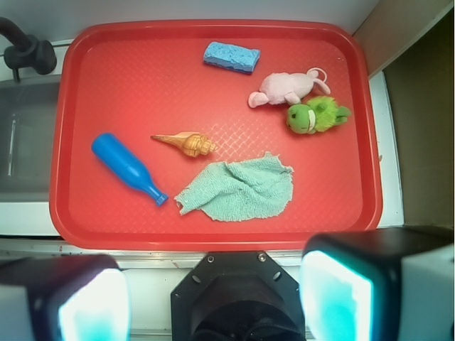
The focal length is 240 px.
the bottle how wide 1.2 in
I'd like the real length of the bottle, please. 4.5 in
What's the depth of the bottle in this frame? 10.9 in
